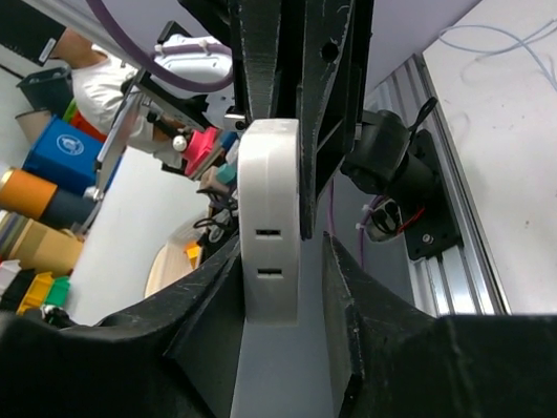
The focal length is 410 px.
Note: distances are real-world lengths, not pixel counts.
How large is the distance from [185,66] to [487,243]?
376mm

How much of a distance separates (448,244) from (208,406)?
43.8 cm

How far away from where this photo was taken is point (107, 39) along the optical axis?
27.16 inches

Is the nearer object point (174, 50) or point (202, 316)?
point (202, 316)

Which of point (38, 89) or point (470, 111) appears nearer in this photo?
point (470, 111)

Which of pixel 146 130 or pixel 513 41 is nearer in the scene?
pixel 513 41

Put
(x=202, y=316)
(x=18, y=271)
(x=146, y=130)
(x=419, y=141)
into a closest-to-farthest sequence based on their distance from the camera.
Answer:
(x=202, y=316), (x=419, y=141), (x=146, y=130), (x=18, y=271)

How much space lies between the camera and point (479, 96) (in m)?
0.541

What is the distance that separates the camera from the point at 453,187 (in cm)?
50.6

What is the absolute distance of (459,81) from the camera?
587mm

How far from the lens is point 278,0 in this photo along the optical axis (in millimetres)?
173

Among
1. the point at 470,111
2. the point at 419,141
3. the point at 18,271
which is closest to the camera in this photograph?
the point at 470,111

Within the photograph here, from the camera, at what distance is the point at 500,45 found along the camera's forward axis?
1.793ft

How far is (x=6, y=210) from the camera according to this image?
2331 millimetres

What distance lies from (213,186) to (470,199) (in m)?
0.628

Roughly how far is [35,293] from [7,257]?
0.299m

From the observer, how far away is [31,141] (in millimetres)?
2575

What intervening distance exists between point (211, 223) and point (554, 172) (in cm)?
74.8

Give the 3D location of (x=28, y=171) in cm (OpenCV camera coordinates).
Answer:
(-147.7, -22.3, 249.4)

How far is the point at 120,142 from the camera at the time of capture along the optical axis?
0.854m

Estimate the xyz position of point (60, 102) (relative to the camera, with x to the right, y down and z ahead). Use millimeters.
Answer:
(-1421, -696, 2718)

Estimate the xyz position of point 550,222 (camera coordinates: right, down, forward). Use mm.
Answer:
(268, 13, 391)

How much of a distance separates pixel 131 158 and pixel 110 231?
622 millimetres
